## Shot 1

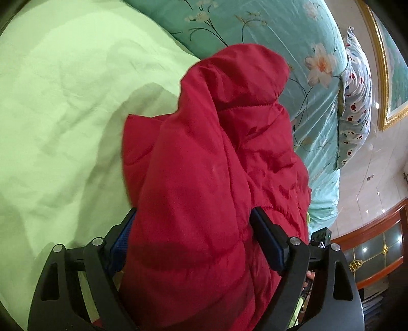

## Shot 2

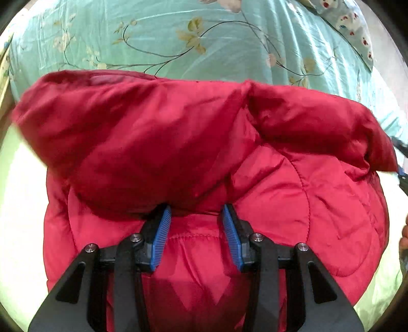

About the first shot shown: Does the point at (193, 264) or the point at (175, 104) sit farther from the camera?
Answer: The point at (175, 104) is deeper.
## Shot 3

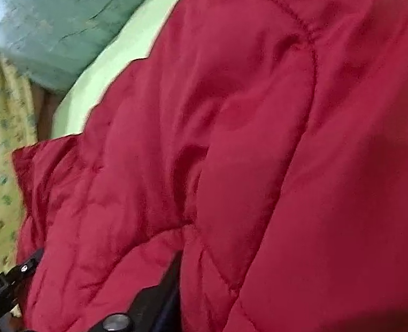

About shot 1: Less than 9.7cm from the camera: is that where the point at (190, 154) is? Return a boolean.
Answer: true
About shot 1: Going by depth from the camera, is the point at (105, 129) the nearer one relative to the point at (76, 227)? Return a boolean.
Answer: false
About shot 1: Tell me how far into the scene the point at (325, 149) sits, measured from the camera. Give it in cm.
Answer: The depth is 44.5cm.
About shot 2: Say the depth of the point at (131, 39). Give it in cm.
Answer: 16.2cm from the camera.
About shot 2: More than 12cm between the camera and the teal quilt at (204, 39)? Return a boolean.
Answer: true
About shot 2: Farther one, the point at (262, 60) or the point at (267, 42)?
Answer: That's the point at (262, 60).
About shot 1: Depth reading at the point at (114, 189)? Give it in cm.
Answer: I'd estimate 11.2cm.
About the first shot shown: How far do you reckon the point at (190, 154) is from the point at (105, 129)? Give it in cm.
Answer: I get 8.6cm.
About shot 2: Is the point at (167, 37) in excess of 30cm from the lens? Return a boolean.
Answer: false
